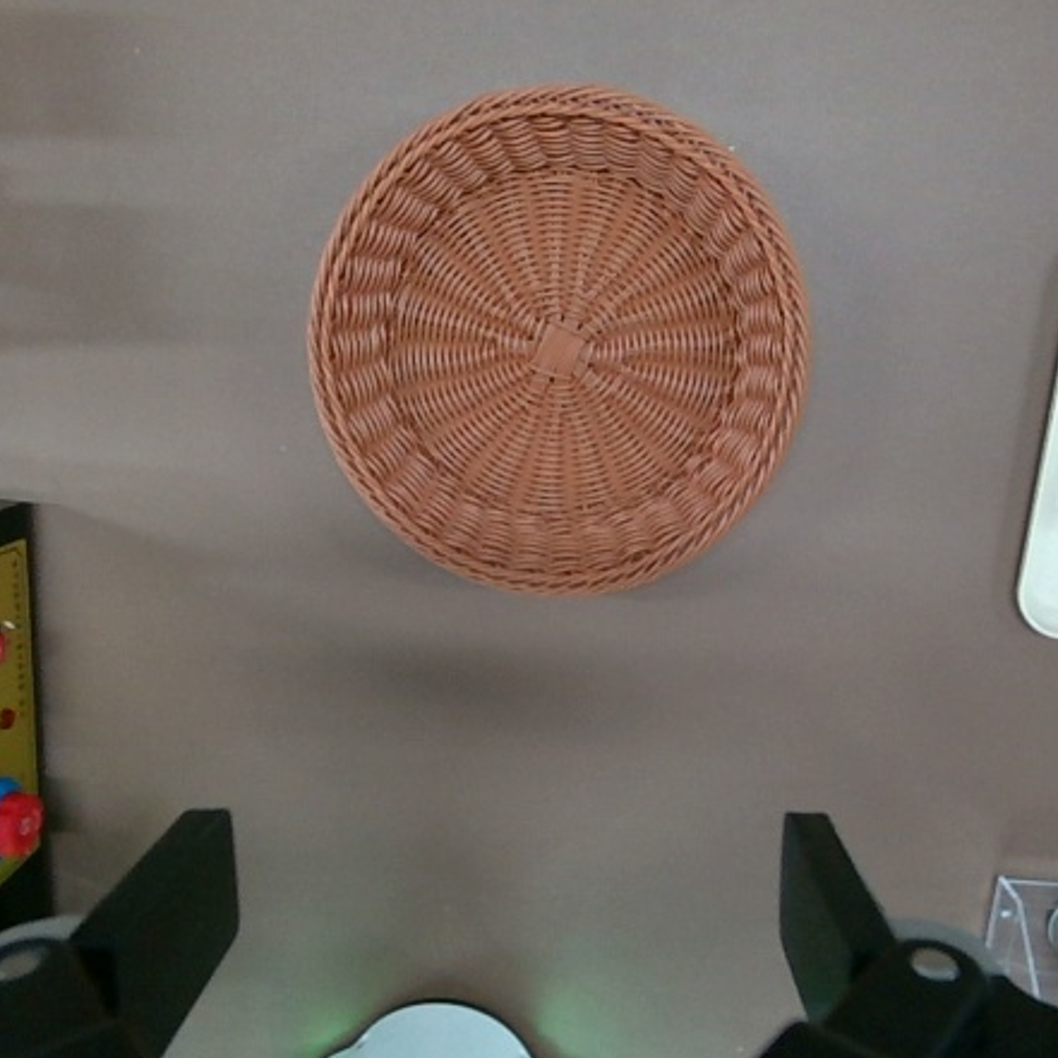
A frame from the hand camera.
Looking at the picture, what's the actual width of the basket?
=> approximately 0.289 meters
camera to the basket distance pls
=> approximately 0.578 meters
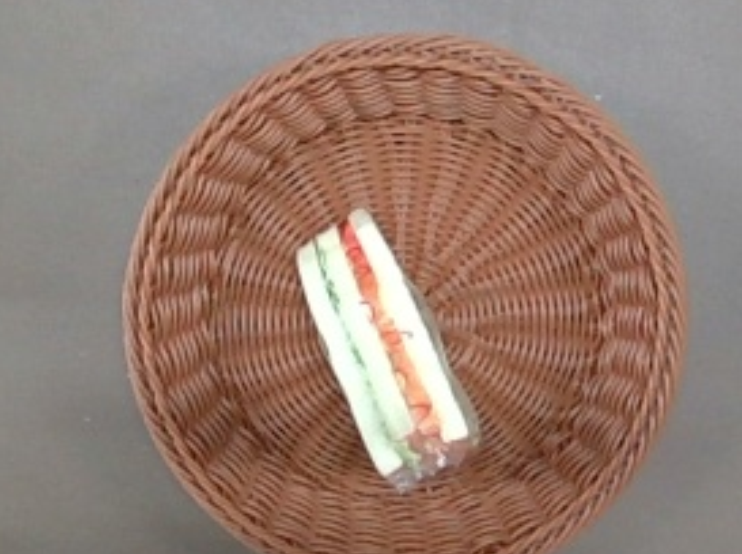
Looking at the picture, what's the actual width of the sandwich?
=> approximately 0.053 meters
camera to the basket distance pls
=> approximately 0.579 meters
